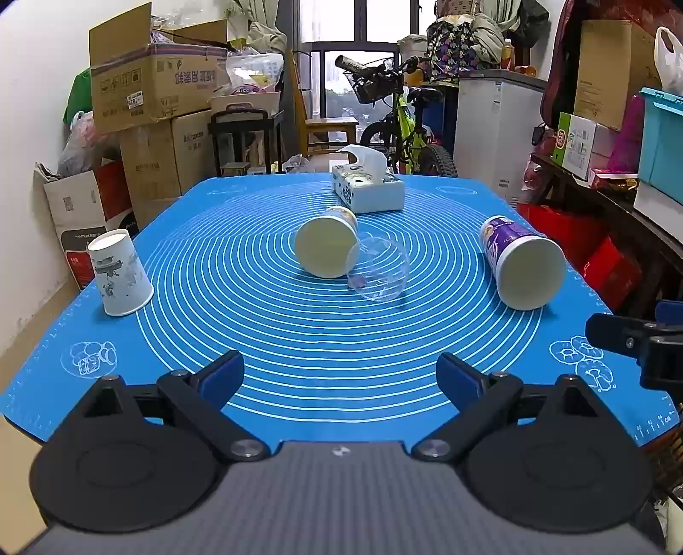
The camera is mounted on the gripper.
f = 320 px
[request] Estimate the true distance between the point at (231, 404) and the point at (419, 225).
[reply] 380 millimetres
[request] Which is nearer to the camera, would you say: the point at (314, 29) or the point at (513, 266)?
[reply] The point at (513, 266)
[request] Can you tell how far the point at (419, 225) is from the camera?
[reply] 484 millimetres
